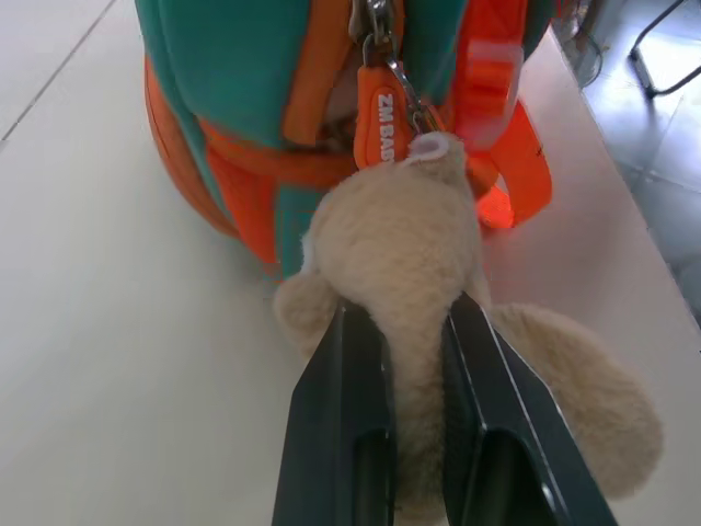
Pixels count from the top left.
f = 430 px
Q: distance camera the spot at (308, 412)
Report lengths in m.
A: Maybe 0.063m.
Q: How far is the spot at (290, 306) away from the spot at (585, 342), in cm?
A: About 6.2cm, straight-line.
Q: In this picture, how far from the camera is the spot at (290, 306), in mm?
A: Estimated at 100mm.
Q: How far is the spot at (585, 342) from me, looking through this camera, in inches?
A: Around 3.3in.
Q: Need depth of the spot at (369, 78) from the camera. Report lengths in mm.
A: It's roughly 94mm from the lens.
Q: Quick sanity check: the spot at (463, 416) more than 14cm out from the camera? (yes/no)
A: No
